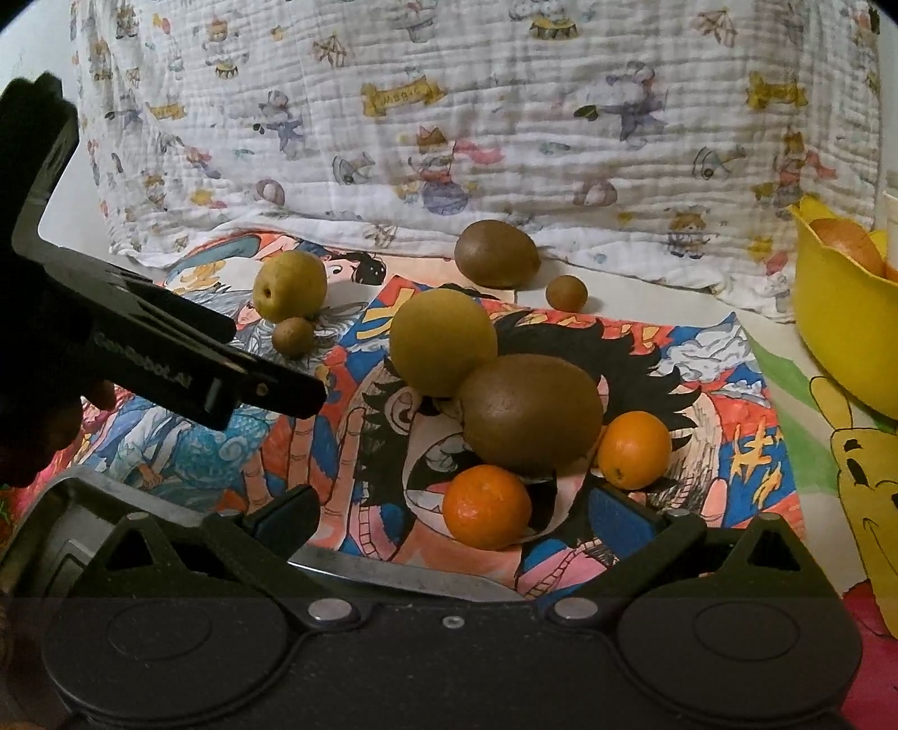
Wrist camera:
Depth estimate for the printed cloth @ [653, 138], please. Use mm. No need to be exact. 256 mm
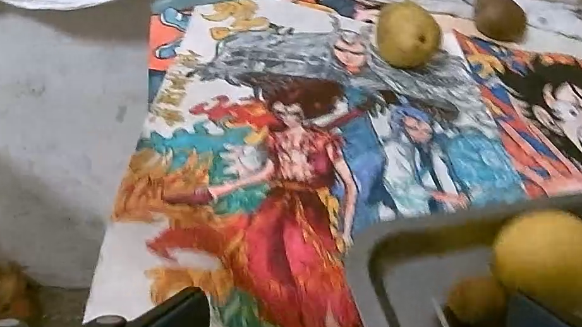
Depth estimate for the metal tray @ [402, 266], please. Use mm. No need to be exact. 250 mm
